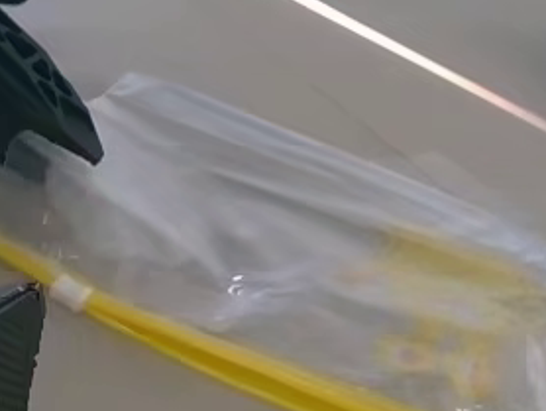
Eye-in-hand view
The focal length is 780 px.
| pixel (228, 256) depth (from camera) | 27.9 centimetres |
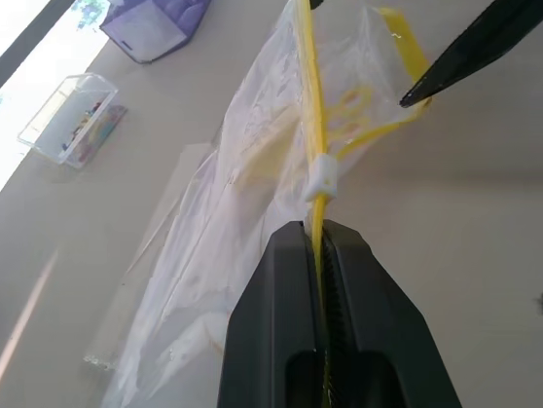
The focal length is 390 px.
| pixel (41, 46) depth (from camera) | 70.4 centimetres |
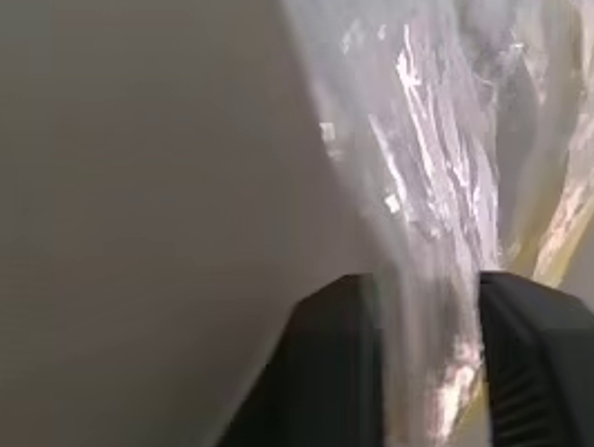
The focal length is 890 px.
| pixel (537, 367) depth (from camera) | 7.6 centimetres |
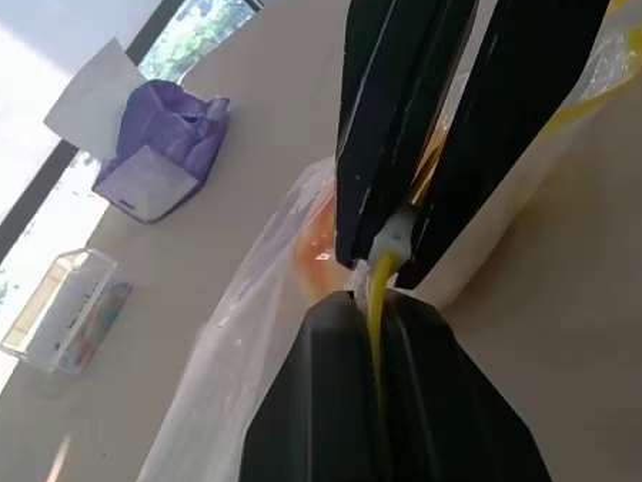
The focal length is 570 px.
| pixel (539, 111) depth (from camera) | 8.6 centimetres |
